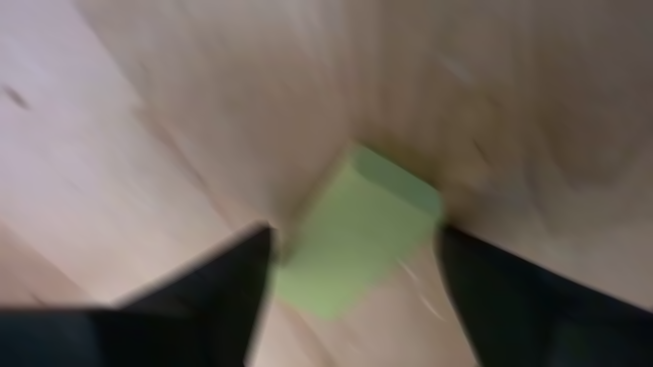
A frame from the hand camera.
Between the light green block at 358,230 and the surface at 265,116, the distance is 0.042 m.
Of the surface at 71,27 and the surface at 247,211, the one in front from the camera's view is the surface at 71,27.
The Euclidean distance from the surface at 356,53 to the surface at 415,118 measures 0.023 m.
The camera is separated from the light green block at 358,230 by 0.096 m.
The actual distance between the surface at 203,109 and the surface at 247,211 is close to 0.037 m.
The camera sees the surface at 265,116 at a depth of 0.092 m.
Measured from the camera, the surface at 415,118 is 0.088 m away.
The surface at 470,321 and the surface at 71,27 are 0.129 m apart.
